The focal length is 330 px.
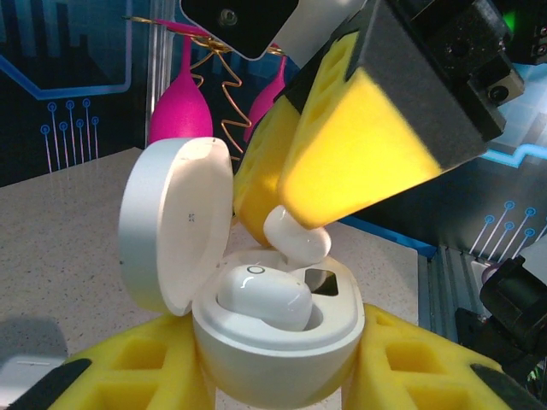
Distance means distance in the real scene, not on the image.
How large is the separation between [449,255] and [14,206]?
78.9 cm

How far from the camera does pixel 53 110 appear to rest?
608mm

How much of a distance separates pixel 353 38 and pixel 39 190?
64.9 cm

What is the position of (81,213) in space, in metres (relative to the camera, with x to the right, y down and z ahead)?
(-0.317, 0.014, 0.546)

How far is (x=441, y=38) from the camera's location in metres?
0.11

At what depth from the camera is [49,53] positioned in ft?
1.86

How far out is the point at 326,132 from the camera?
0.267 ft

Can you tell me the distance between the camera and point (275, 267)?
9.3 cm

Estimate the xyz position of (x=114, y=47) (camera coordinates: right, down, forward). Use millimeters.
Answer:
(-329, -325, 680)

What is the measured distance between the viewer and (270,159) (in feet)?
0.40

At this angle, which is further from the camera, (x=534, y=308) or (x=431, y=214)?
(x=431, y=214)

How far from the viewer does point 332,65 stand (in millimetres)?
104

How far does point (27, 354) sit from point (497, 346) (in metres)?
0.50

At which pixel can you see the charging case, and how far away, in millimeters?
(274, 346), 60 millimeters

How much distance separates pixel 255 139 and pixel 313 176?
0.205 ft

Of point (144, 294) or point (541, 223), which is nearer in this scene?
point (144, 294)

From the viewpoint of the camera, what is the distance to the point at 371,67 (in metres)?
0.08

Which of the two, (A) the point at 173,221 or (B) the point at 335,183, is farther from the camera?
(B) the point at 335,183
